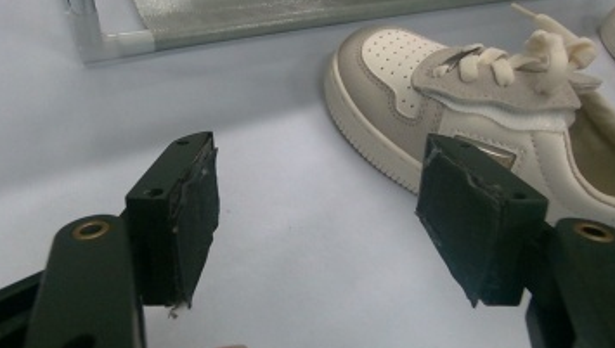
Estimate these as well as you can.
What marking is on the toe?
The toe has a pattern of small punched holes.
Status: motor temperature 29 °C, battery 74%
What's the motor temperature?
The motor temperature is 29 °C.
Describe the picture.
A black two-fingered gripper is open over a white surface, with a beige and grey lace-up sneaker on the right and part of a grey panel with a pale frame at the top.
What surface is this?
A plain white surface
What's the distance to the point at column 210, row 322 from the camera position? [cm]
The point at column 210, row 322 appears at a camera distance of 13.5 centimeters.
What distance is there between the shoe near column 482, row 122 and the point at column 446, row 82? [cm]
The distance from the shoe near column 482, row 122 to the point at column 446, row 82 is 2.3 centimeters.
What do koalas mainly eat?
Koalas mainly eat eucalyptus leaves.
